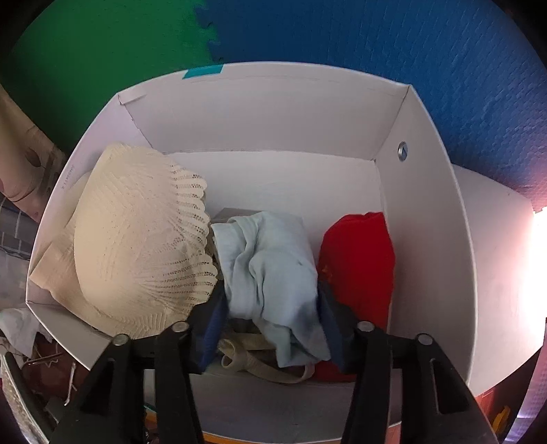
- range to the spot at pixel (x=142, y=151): 136 mm
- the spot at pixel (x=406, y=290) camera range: 141 mm
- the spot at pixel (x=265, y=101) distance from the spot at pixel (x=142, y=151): 120 mm
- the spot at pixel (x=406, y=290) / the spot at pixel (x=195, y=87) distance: 262 mm
